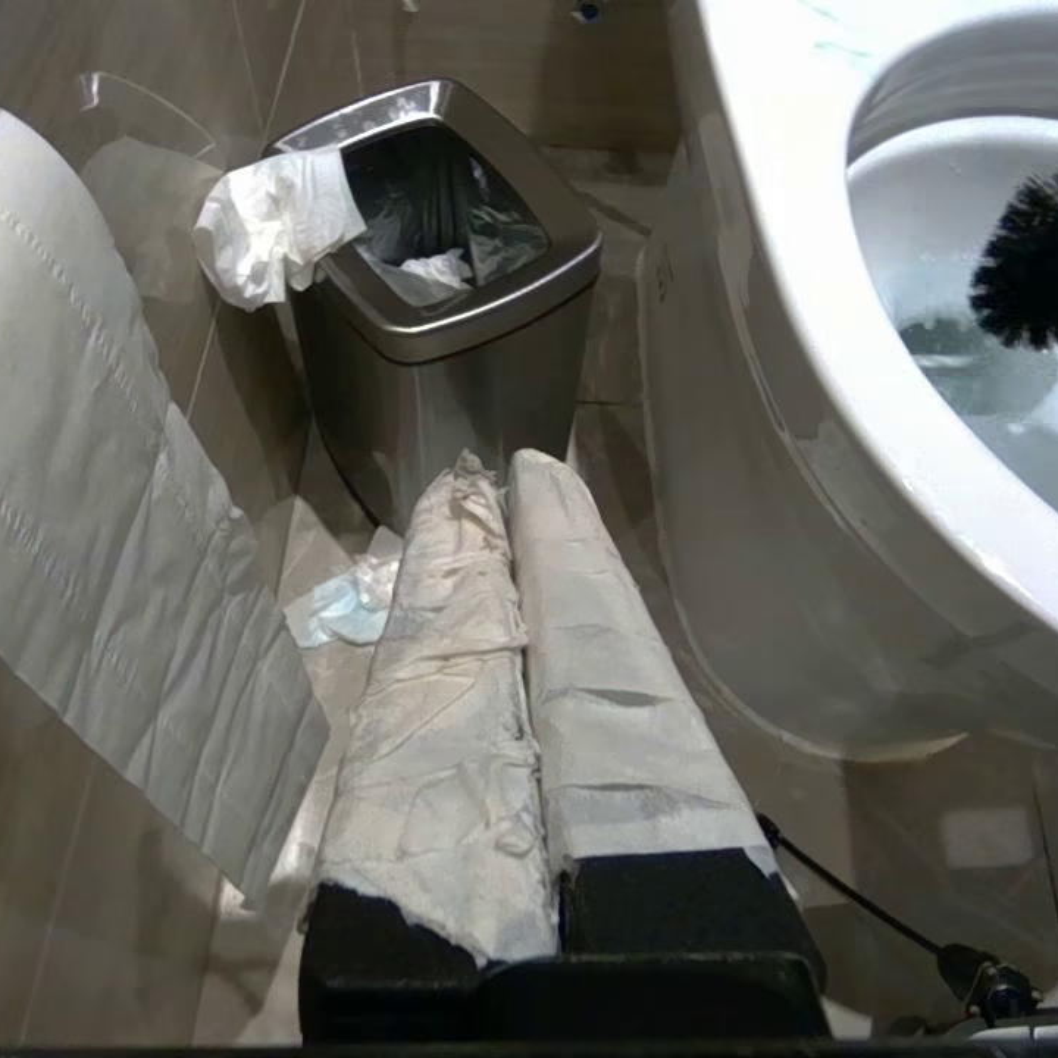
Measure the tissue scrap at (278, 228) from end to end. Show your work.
Real size ≈ 10.8 cm
Edge pixels: (199, 256), (354, 202)
Size in the image = √((354 - 199)² + (256 - 202)²) = 164 px
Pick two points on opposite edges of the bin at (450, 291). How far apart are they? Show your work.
Real size ≈ 23.1 cm
Edge pixels: (299, 342), (600, 242)
Size in the image = √((600 - 299)² + (342 - 242)²) = 317 px
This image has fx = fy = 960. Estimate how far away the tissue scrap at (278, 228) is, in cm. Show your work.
Distance from the camera = focal length × real size / size in the image = 960 × 10.8 / 164 = 63.2 cm
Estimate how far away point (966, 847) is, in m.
0.708
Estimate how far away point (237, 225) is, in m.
0.629
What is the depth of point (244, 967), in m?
0.710
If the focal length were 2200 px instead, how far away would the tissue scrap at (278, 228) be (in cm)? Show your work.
Distance from the camera = focal length × real size / size in the image = 2200 × 10.8 / 164 = 144.9 cm
